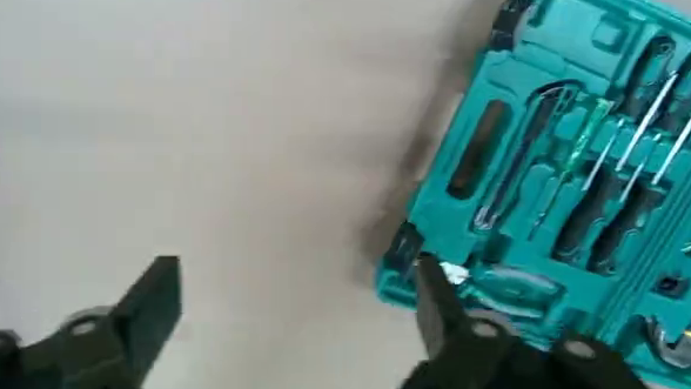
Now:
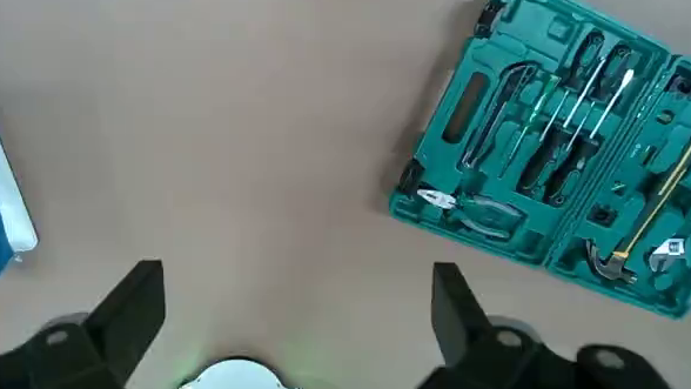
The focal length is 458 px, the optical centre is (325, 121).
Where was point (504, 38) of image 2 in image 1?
[532, 49]
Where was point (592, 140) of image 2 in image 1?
[657, 186]
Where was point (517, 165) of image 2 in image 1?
[553, 223]
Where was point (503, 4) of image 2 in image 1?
[530, 0]
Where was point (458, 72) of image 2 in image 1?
[468, 99]
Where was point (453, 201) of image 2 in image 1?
[464, 274]
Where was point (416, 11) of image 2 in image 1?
[405, 14]
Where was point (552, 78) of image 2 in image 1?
[601, 103]
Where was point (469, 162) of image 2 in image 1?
[486, 221]
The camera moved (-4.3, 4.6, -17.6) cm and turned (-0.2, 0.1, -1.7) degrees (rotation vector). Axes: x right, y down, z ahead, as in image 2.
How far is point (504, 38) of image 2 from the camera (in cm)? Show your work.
Same point in image 1: (532, 49)
Lens distortion: small
Corrected for the turn = (532, 49) rotated by (0.2, -0.1, 1.7) degrees = (533, 54)
Parallax in x = 533 − 504 = 29 px
Pixels from centre = 533 − 325 = 208 px
Depth = (focal length × move right − pixels from centre × move ahead) ÷ parallax = (458 × (-4.3) − 208 × (-17.6)) ÷ 29 = (-1969.4 − (-3660.8)) ÷ 29 = 1691.4 ÷ 29 = 58.3 cm
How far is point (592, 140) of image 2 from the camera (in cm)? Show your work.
Same point in image 1: (657, 186)
Lens distortion: small
Corrected for the turn = (657, 186) rotated by (0.2, -0.1, 1.7) degrees = (654, 194)
Parallax in x = 654 − 592 = 62 px
Pixels from centre = 654 − 325 = 329 px
Depth = (focal length × move right − pixels from centre × move ahead) ÷ parallax = (458 × (-4.3) − 329 × (-17.6)) ÷ 62 = (-1969.4 − (-5790.4)) ÷ 62 = 3821 ÷ 62 = 61.6 cm
